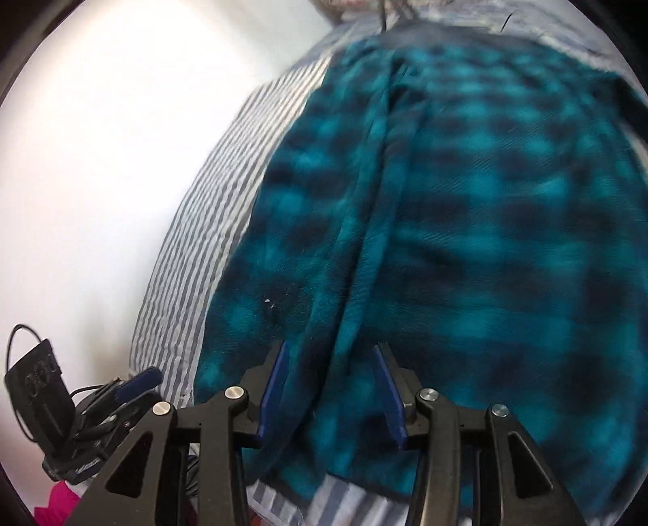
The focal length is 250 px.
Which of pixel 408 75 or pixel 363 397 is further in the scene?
pixel 408 75

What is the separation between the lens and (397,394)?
0.079 meters

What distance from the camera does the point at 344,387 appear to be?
0.457 ft

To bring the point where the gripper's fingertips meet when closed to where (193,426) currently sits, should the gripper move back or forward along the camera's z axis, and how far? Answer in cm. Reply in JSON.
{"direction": "back", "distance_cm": 6.6}

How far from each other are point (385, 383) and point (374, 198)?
123 millimetres

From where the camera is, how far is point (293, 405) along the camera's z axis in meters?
0.138

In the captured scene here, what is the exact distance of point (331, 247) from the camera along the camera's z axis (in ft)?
0.555

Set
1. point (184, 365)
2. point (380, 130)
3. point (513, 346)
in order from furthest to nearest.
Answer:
point (184, 365)
point (380, 130)
point (513, 346)

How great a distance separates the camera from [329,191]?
0.626 ft

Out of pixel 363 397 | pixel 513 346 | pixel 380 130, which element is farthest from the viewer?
pixel 380 130

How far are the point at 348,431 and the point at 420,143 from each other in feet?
0.713

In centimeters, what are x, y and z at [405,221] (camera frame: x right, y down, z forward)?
(5.3, -4.0, 15.6)

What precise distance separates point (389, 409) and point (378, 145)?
18.3 centimetres

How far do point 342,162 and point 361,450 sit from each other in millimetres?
216

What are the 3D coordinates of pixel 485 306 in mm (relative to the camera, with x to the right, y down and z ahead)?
(88, 13, 116)

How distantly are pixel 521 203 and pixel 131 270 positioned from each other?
566 mm

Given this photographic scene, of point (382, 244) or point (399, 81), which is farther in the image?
point (399, 81)

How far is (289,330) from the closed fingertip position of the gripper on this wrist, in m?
0.045

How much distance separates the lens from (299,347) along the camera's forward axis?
0.496 ft

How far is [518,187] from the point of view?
0.413ft

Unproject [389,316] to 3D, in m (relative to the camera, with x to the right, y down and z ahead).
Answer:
(0.037, 0.020, 0.142)

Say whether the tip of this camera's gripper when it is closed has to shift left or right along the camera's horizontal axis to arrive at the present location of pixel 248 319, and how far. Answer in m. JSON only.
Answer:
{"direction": "left", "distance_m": 0.059}

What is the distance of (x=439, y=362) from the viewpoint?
122 mm

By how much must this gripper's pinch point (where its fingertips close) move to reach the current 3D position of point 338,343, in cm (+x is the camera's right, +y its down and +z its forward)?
(0.7, -0.1, 1.3)

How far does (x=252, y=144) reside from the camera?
1.180ft

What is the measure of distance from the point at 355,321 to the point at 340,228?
6.5 cm

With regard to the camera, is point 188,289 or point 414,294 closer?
point 414,294
